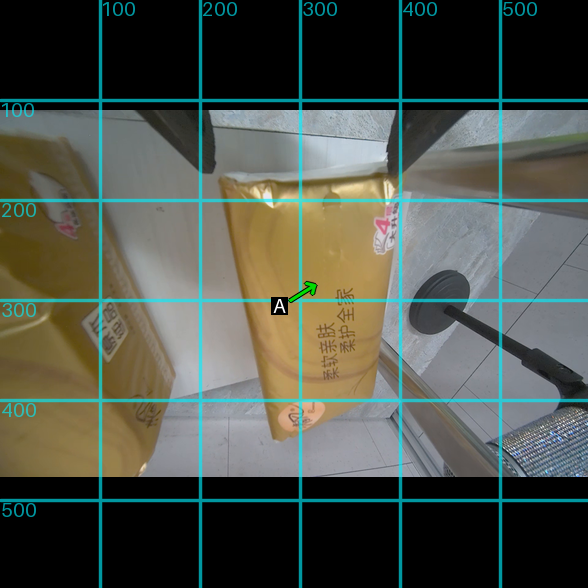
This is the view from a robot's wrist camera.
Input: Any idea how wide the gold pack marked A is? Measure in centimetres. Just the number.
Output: 7.7
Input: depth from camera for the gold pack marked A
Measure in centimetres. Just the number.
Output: 9.9
